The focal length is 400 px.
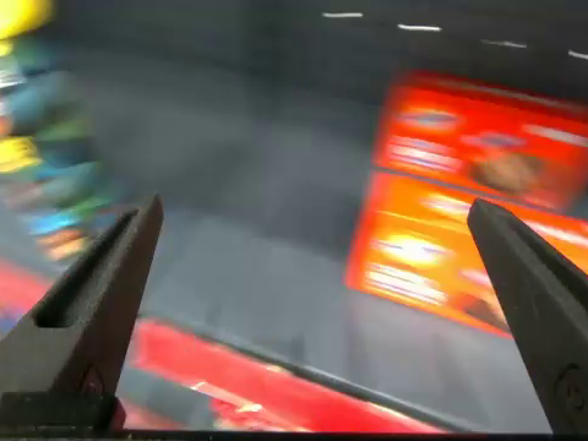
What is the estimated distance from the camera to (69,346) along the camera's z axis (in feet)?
0.234

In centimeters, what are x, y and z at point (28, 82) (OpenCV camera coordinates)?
(-16.1, -8.4, 24.1)

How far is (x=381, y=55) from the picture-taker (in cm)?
43.0

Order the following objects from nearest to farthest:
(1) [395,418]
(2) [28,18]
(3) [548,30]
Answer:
(2) [28,18] → (1) [395,418] → (3) [548,30]

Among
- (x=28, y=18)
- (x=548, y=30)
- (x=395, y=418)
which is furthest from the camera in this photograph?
(x=548, y=30)

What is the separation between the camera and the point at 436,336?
334 mm

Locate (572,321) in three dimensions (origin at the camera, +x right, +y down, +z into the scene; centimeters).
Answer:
(5.5, 2.0, 8.0)

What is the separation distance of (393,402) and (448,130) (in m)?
0.281

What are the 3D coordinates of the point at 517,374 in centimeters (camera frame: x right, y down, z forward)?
(17.5, 12.0, 31.5)

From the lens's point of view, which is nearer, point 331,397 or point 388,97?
point 331,397

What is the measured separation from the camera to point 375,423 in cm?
29.6

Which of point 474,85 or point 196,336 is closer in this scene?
point 196,336

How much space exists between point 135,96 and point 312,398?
1.461 feet

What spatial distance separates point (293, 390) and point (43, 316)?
0.856 feet

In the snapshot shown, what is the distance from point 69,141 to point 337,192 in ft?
0.861

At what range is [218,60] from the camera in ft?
1.603

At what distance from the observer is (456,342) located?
331mm

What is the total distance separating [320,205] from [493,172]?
20.0cm

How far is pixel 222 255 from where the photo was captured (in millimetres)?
377

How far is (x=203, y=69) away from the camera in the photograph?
50.2cm

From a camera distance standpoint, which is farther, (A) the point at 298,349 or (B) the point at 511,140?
(B) the point at 511,140

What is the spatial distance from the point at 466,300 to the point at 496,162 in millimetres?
192

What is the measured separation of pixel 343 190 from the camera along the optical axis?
445mm
